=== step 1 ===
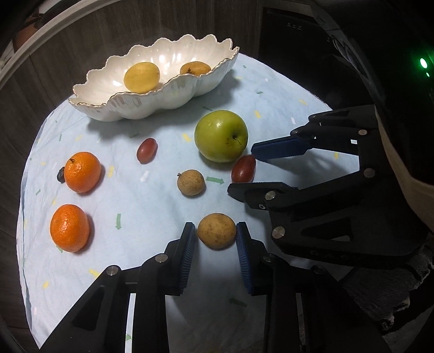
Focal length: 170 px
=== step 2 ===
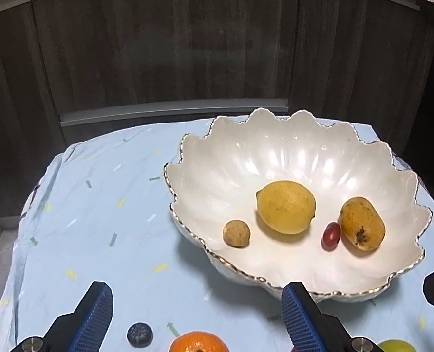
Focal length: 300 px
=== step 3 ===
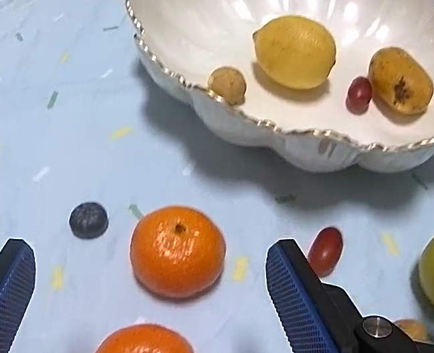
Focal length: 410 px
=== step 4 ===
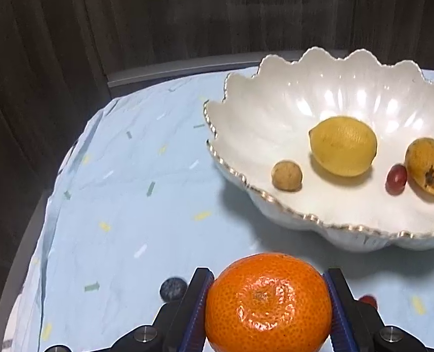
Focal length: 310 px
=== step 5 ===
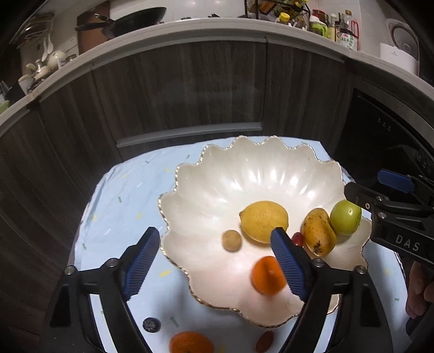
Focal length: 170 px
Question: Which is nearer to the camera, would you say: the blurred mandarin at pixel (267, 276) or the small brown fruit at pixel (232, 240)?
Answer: The blurred mandarin

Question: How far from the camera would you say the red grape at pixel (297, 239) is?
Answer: Approx. 19.1 cm

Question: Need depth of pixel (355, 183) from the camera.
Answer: Approx. 11.2 cm

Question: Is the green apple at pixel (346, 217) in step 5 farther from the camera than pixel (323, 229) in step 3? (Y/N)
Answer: N

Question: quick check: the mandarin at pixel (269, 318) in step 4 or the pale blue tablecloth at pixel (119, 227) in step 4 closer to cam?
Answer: The mandarin

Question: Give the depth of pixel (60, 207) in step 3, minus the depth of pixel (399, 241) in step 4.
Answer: 6.3 cm

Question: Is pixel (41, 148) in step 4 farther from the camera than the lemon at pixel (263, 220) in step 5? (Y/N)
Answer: Y

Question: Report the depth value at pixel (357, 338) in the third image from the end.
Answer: Approx. 7.9 cm

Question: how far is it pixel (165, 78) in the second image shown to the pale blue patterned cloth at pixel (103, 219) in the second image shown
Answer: Approx. 43.5 cm

